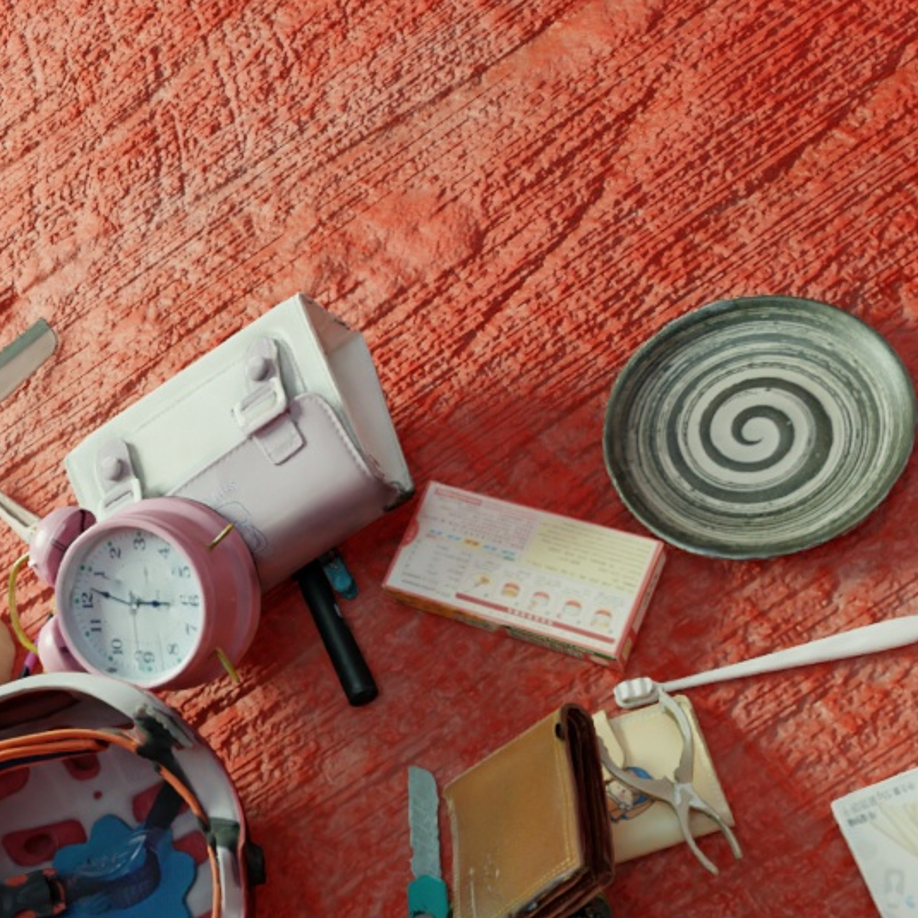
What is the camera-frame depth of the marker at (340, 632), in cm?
98.5
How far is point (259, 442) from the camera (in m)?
0.933
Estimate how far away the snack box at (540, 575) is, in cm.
94.4
